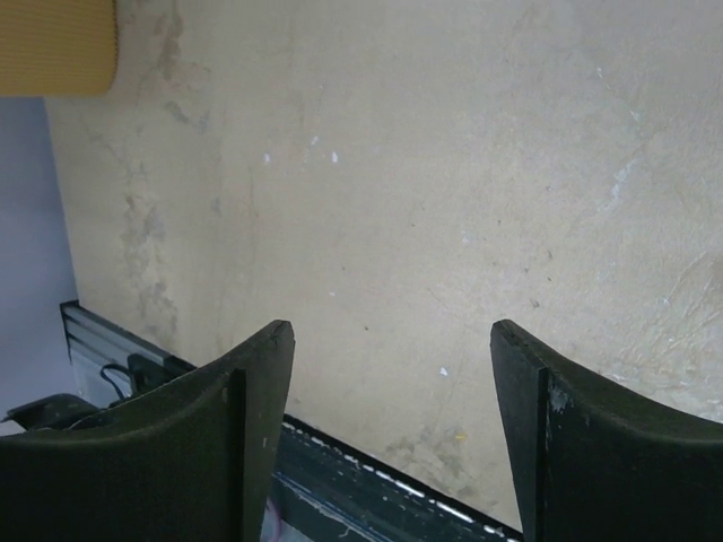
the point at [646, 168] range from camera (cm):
22.0
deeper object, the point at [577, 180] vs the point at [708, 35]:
point at [577, 180]
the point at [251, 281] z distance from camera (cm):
43.8
